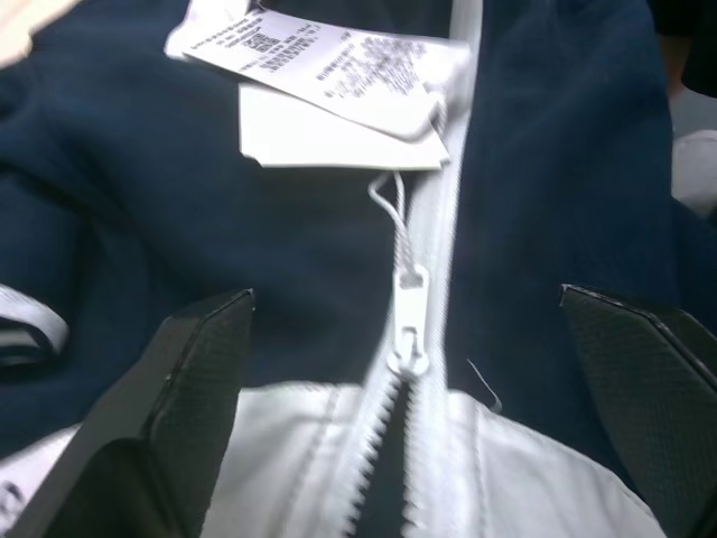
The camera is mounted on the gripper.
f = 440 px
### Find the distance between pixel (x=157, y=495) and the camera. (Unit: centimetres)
6.1cm or so.

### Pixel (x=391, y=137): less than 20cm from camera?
yes

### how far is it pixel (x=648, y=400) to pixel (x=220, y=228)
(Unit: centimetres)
About 11.2cm apart.

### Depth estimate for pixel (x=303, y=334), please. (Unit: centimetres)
Roughly 11.6cm.

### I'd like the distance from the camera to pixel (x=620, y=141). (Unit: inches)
5.4in.

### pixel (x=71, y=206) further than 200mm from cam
no

